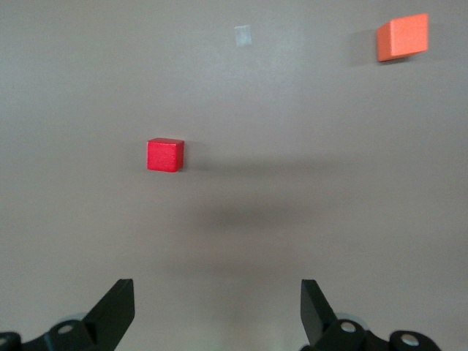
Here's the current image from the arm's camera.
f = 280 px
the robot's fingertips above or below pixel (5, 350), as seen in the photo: Above.
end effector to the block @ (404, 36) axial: 25.9 centimeters.
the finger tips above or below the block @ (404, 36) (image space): Below.
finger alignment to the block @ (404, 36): Right by 24.9 centimeters; up by 24.3 centimeters.
